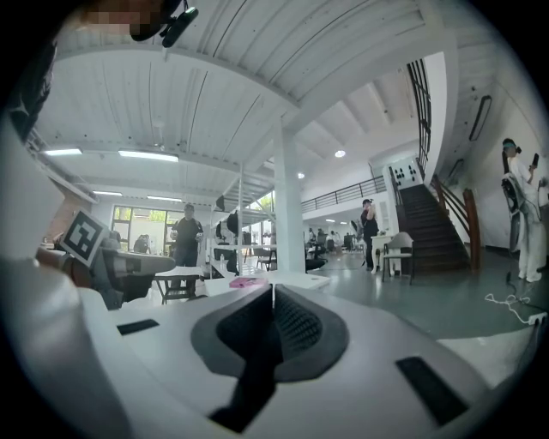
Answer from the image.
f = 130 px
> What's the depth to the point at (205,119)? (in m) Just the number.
1.545
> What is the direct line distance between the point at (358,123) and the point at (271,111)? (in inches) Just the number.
233.3
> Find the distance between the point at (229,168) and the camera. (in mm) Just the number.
2691
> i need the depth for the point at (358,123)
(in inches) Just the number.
184.9
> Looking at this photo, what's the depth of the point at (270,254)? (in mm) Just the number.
2299
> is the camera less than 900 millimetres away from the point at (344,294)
no
